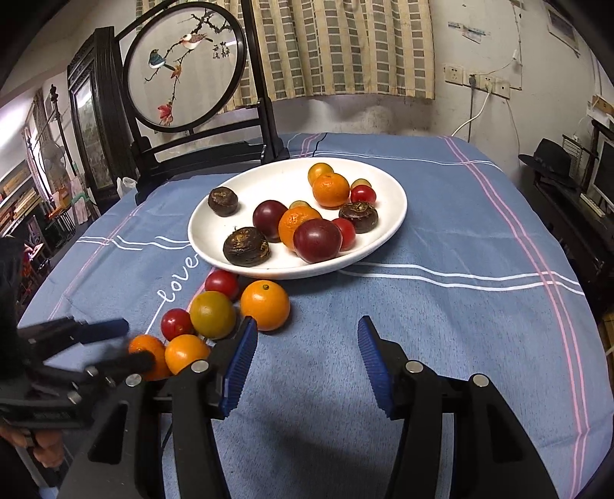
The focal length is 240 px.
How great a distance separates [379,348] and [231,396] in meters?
0.061

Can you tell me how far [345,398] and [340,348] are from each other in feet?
0.122

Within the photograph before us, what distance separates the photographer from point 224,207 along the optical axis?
0.936 feet

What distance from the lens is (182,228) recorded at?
1.006 feet

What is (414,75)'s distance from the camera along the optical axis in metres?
0.605

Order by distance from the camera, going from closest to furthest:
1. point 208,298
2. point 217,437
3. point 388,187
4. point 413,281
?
1. point 217,437
2. point 208,298
3. point 413,281
4. point 388,187

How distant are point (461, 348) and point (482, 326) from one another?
30mm

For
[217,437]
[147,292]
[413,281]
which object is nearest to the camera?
[217,437]

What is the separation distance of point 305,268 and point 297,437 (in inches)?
4.58

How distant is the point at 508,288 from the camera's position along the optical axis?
158mm

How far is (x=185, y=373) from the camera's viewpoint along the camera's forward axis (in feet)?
0.225

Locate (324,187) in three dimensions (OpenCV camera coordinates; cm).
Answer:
(1.8, -8.6, 26.6)

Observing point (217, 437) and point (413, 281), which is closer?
point (217, 437)

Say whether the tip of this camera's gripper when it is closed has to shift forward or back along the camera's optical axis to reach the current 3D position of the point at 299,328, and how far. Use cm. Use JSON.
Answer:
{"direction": "forward", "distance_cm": 4.6}

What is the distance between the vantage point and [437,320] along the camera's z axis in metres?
0.159

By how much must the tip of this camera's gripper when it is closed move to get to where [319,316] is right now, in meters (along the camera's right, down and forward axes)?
(0.007, 0.006, 0.051)

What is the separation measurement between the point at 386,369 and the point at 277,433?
0.091 metres

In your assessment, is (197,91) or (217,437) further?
(197,91)

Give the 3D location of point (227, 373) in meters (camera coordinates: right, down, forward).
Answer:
(-0.029, 0.040, 0.074)

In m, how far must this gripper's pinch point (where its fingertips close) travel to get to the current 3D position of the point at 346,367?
0.047

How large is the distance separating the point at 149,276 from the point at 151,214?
0.642 feet

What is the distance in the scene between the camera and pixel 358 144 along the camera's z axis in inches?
18.58

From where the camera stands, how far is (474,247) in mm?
207

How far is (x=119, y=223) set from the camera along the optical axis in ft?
1.224

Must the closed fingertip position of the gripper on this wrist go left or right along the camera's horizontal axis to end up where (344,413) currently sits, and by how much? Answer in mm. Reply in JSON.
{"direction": "right", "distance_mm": 21}

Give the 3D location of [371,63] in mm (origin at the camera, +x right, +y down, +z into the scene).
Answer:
(223, -702, 595)

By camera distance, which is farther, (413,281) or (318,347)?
(413,281)
